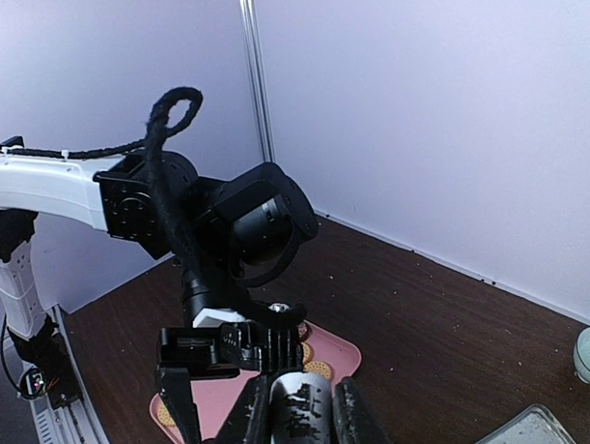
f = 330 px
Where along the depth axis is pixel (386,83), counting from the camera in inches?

24.1 inches

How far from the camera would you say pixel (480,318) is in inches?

20.5 inches

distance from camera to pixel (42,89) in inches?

19.7 inches

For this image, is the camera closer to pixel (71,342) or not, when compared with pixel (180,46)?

yes

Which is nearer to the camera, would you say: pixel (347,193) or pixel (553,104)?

pixel (553,104)

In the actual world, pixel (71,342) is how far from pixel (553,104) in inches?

40.0 inches

